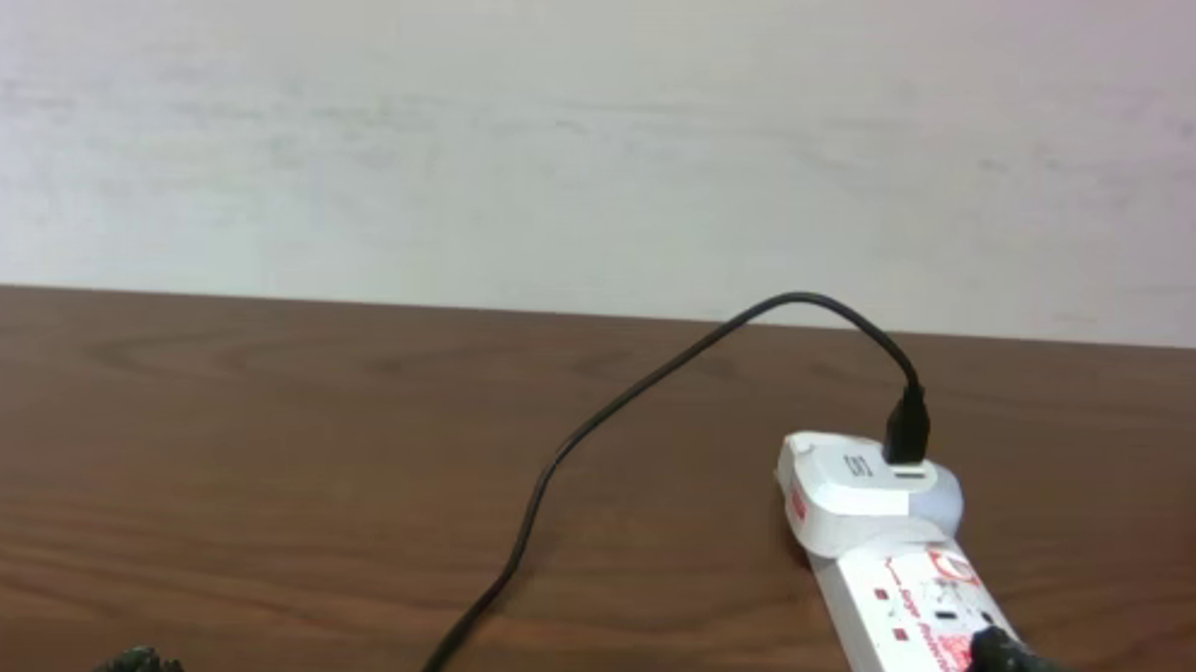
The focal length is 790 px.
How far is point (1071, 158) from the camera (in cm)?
55.4
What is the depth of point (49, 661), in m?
0.305
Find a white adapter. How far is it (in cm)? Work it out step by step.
Pixel: (875, 511)
Endpoints: (841, 638), (980, 581)
Size in the image = √((980 - 841)² + (638 - 581)²) = 150 px
True size ≈ 6.3 cm
Distance = focal length × true size / size in the image = 790 × 6.3 / 150 = 33.2 cm
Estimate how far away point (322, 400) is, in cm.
49.0
